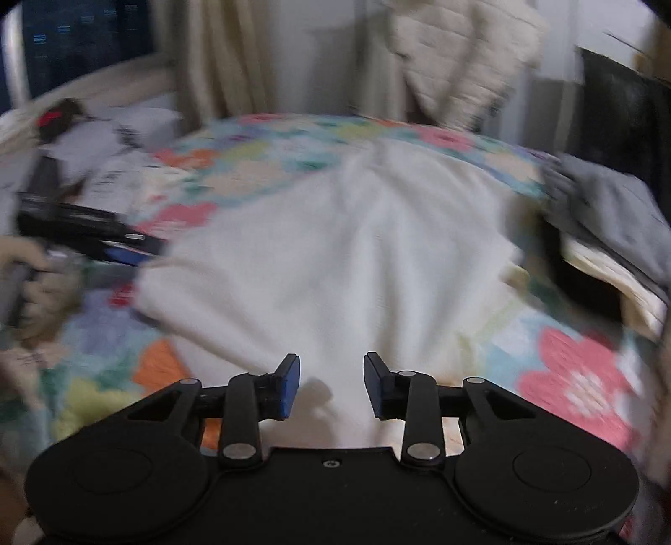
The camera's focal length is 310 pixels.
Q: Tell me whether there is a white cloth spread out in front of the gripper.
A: Yes, a white cloth is spread out in front of the gripper.
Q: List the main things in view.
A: Black gripper, white cloth, floral bedding, curtain, window, quilted cream item, folded clothes, another black device at left
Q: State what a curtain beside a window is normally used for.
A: It is normally used to block light and give privacy.
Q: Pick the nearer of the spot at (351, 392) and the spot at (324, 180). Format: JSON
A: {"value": "spot at (351, 392)"}
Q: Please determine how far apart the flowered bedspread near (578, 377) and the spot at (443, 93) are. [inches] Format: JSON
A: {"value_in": 39.4}
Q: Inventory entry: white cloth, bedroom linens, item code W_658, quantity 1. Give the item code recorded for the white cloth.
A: The item code for the white cloth is W_658.
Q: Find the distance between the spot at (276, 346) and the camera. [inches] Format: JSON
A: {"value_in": 9.5}
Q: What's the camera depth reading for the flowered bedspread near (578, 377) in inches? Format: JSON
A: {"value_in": 8.7}
